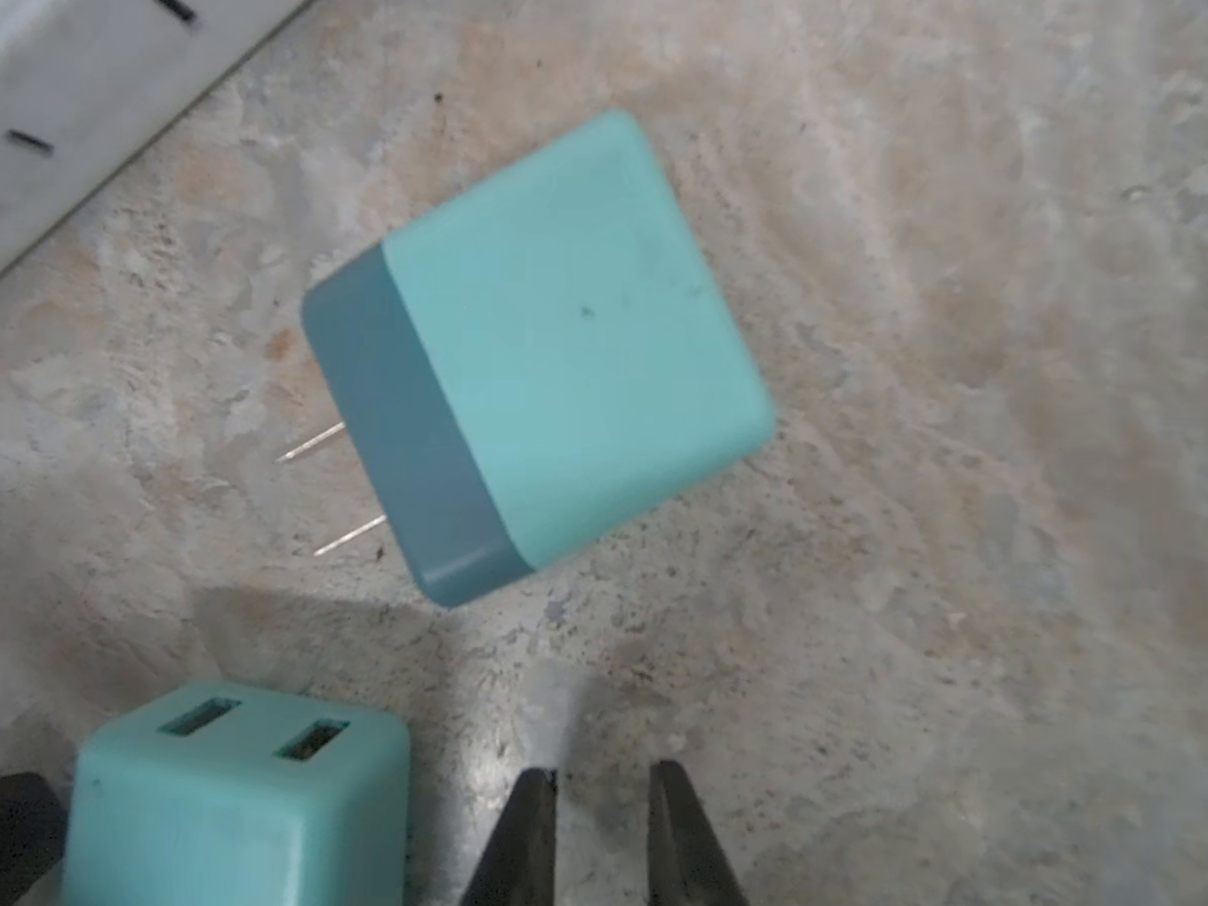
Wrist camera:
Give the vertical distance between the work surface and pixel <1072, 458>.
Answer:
0.0 centimetres
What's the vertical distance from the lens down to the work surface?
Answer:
10.5 centimetres
